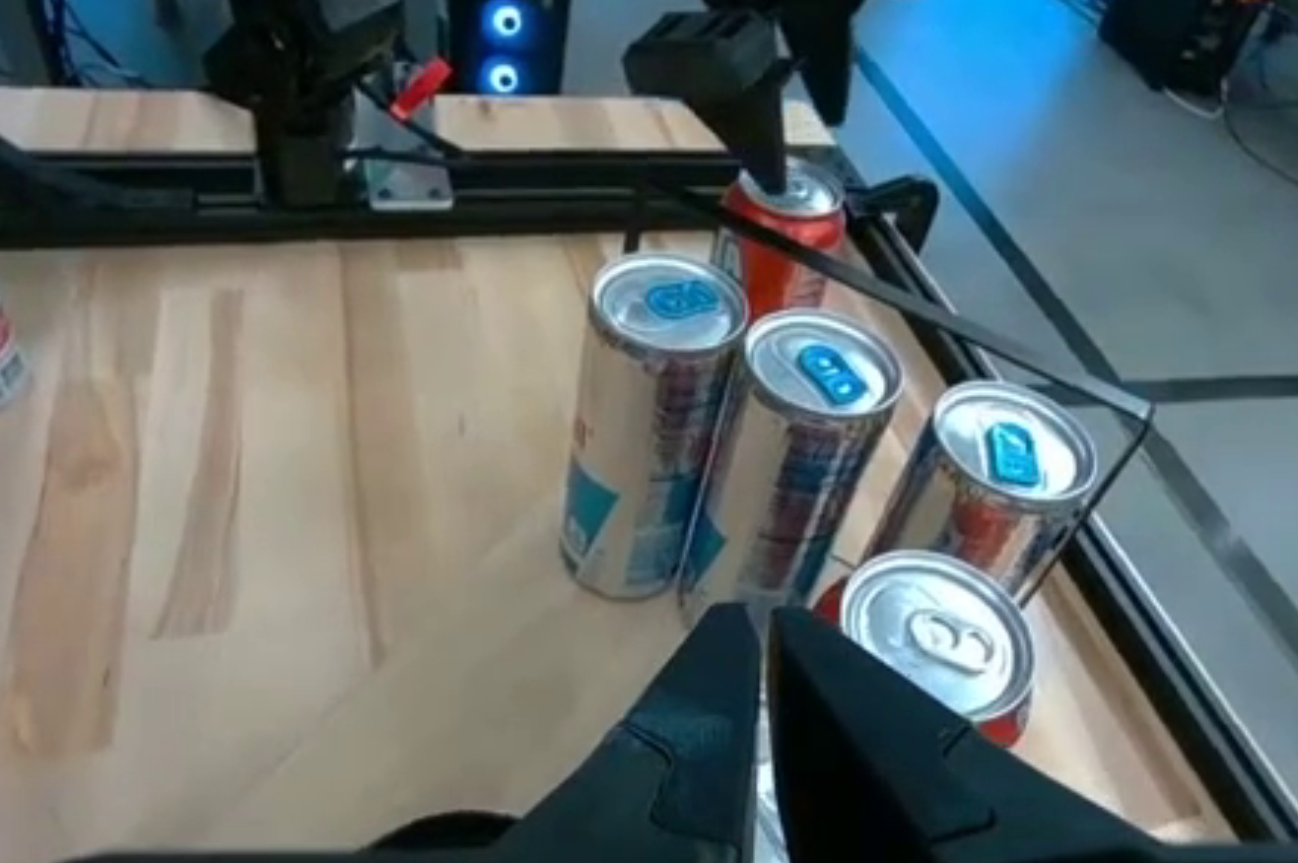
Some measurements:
In this wrist-camera shot, is the blue-topped can at 1000,471 to the right or the left of the blue-and-silver can at 666,302?
right

If the robot picked up the blue-and-silver can at 666,302 and carried it over to the blue-topped can at 1000,471, would it move up or down in the image?
down

Would a 2 cm gap between the fingers be wide enough for the blue-and-silver can at 666,302? Reply YES or NO.
NO

